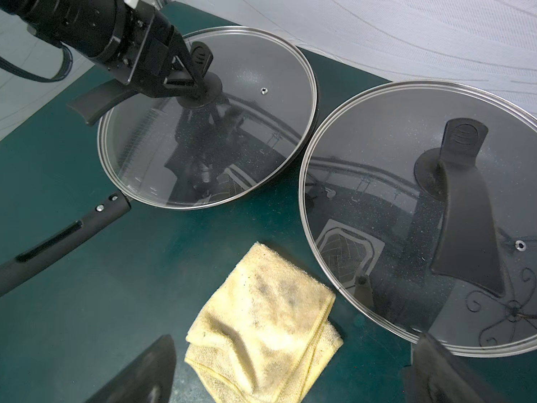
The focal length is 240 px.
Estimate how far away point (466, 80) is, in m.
0.398
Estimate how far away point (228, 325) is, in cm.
30.7
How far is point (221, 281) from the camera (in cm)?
34.1
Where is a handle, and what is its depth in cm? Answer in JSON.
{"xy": [16, 270], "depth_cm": 25.1}
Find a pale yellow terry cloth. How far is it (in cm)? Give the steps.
Position in the image: (263, 339)
Opposite edges: (203, 307), (314, 382)
Apparent size = √((314 - 203)² + (382 - 307)²) = 134 px
Real size ≈ 16.1 cm
Depth = focal length · real size / apparent size = 240 · 16.1 / 134 = 28.8 cm
